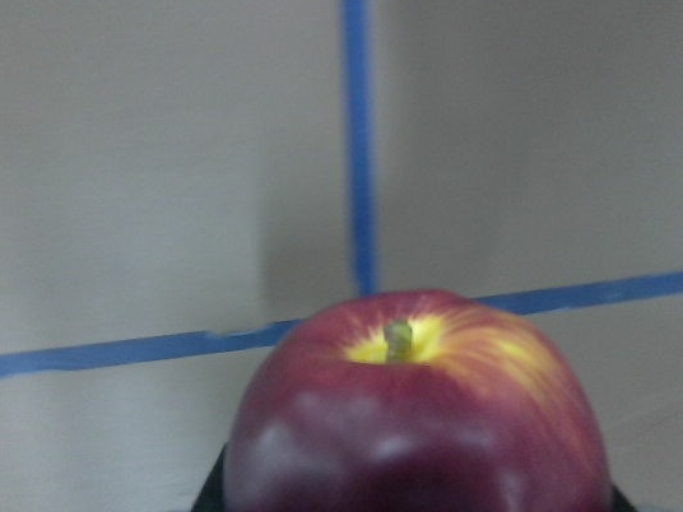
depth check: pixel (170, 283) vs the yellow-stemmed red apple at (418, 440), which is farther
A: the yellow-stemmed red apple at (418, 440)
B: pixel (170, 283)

B

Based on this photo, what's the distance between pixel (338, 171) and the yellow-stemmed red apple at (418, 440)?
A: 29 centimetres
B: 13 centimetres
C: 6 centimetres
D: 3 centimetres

B

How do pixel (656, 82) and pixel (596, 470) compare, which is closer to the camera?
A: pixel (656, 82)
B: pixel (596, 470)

B

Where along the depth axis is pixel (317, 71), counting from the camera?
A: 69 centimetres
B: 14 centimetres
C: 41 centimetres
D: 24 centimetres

D

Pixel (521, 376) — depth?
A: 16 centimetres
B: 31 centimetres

A

